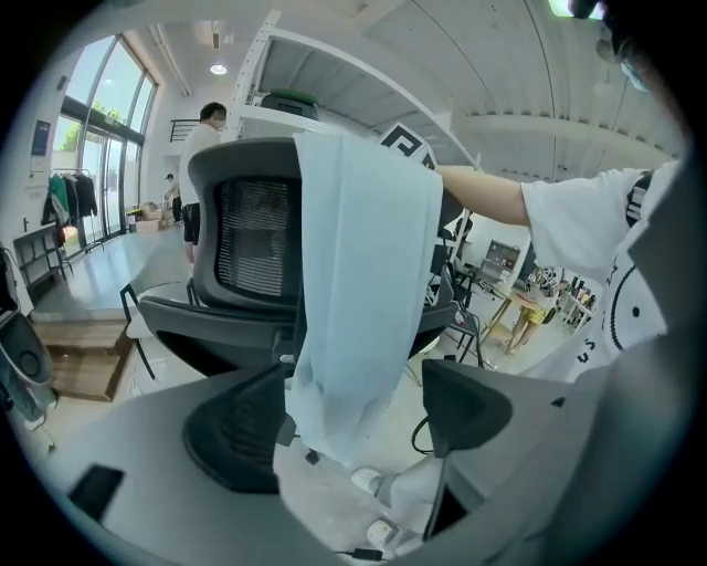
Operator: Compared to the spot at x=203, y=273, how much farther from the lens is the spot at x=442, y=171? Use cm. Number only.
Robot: 7.8
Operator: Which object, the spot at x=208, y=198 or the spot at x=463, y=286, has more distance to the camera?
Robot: spot at x=463, y=286
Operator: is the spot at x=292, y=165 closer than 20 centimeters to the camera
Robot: yes
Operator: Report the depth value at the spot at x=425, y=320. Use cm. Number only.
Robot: 21.4
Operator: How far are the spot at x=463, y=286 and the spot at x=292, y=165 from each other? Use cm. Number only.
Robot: 269.2
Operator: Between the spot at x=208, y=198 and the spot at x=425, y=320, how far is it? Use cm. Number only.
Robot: 28.6
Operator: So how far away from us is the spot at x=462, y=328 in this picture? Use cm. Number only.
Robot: 122.2
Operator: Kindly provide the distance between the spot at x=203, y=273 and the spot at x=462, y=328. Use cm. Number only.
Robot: 158.5
